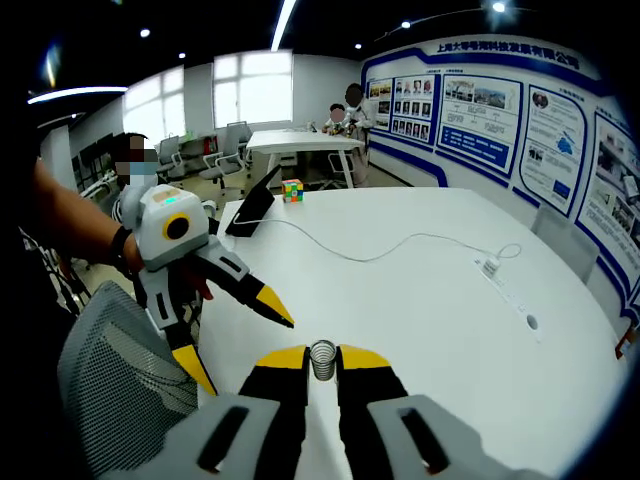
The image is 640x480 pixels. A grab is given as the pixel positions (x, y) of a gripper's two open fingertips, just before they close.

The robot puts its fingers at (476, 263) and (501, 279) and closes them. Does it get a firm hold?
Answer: Yes

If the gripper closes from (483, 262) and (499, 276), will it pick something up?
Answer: Yes

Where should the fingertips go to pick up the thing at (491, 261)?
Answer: [[479, 264], [498, 276]]

